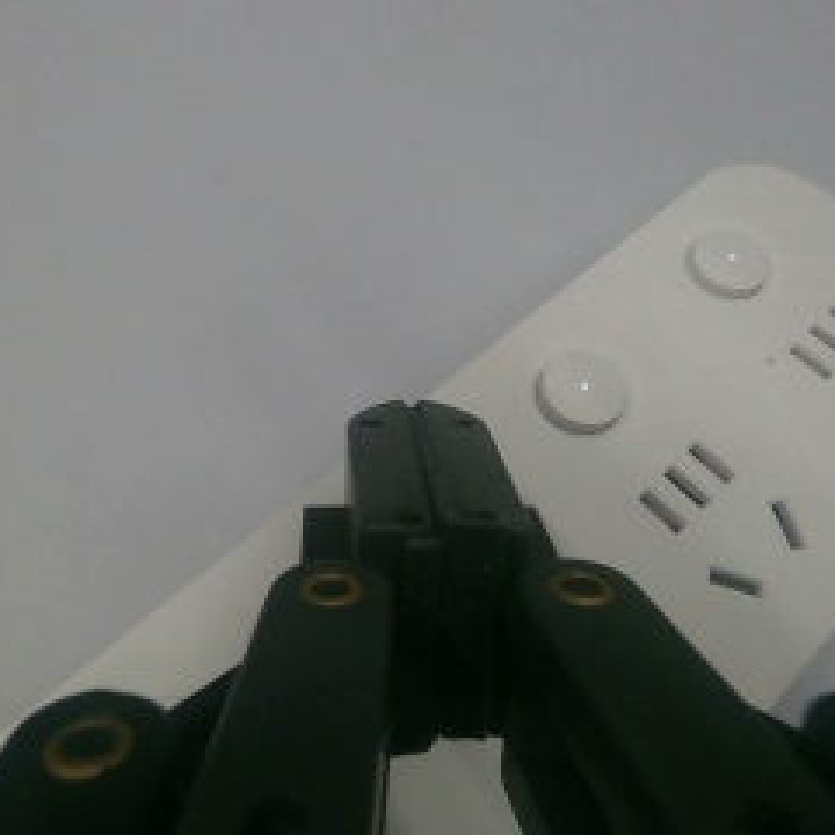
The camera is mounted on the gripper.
Facing the camera, which way do I nudge the round button at (579, 391) so it gets nearer the power strip, my right or left?
Answer: left
If the round button at (579, 391) were nudged slightly leftward in the image, would it get farther sideways from the power strip?
Answer: yes
